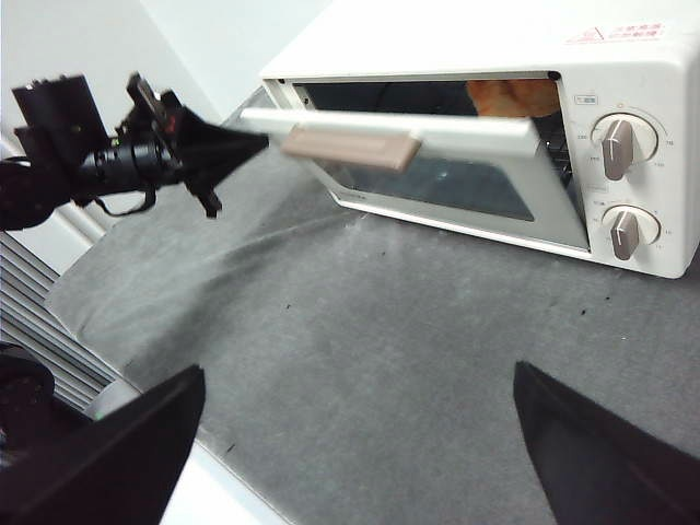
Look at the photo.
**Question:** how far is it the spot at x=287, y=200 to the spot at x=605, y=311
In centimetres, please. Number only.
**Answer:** 43.6

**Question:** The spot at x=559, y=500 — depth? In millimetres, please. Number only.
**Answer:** 100

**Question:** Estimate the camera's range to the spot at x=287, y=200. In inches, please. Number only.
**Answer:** 27.1

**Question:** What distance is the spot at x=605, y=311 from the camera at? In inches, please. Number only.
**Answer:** 15.4

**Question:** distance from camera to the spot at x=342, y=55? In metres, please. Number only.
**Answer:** 0.410

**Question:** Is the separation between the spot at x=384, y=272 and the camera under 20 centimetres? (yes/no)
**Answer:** No

